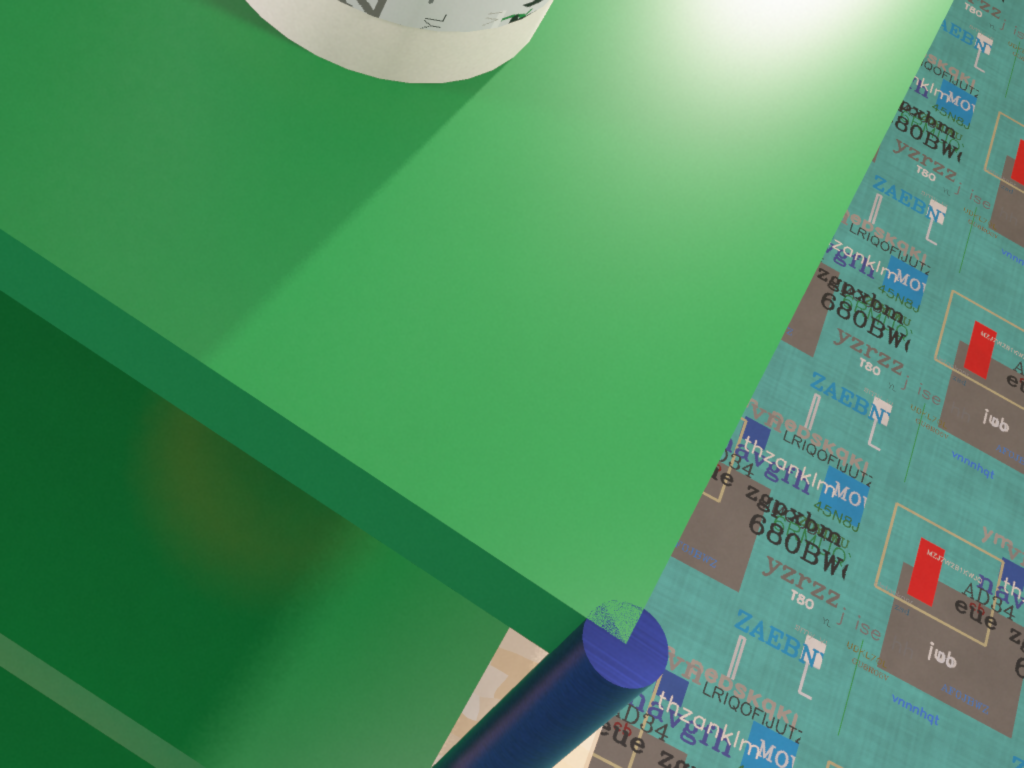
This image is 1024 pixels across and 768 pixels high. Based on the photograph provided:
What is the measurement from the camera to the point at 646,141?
352mm

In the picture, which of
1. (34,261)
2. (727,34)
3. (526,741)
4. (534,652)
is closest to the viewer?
(34,261)

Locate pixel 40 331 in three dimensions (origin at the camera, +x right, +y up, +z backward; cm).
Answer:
(-11.3, 1.3, -44.1)

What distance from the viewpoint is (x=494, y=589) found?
30.2cm

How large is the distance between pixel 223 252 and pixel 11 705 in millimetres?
275

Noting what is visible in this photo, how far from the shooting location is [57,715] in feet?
1.77

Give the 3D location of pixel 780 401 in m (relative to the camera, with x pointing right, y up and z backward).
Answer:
(0.271, -0.018, -1.869)

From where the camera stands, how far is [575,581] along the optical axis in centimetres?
29.8

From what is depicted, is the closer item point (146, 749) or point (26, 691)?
point (146, 749)

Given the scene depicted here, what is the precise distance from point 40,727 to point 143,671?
0.464ft

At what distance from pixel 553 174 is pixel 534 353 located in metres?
0.04

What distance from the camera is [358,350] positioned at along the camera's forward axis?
305 millimetres

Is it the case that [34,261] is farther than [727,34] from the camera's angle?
No

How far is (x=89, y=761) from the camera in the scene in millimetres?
535

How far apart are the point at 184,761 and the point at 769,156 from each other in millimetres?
182

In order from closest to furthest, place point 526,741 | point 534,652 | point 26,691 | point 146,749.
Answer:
point 526,741, point 146,749, point 26,691, point 534,652

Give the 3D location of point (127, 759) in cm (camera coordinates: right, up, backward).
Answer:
(-11.2, -11.0, -53.9)

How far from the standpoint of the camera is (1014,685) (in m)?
1.80

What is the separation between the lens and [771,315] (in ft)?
1.12

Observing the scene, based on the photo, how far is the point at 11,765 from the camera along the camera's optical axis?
0.53m

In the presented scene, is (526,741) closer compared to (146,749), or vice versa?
(526,741)

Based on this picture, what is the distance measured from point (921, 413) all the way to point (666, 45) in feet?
5.30
